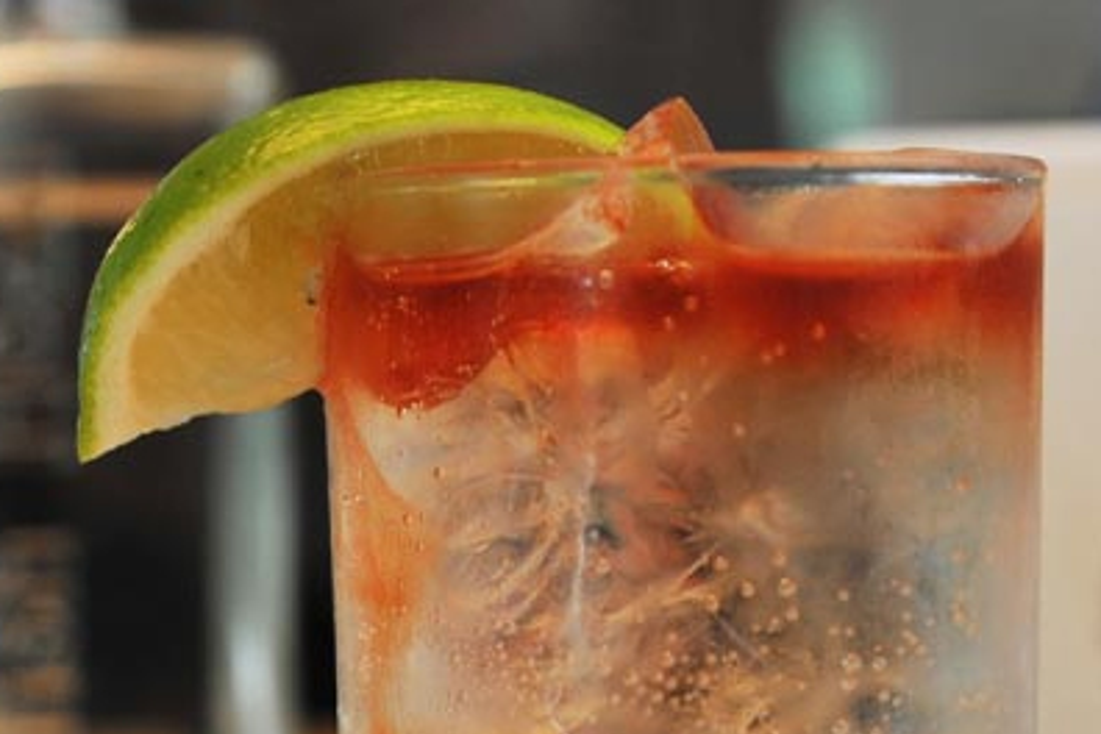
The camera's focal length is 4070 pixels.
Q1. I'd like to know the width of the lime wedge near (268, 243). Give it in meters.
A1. 0.023 meters

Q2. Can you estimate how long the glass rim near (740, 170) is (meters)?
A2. 0.057 meters

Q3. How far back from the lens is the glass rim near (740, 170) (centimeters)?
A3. 33.3 centimeters

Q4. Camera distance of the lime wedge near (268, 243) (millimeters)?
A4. 361 millimeters

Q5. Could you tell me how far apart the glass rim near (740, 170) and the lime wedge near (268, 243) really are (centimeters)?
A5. 5.0 centimeters

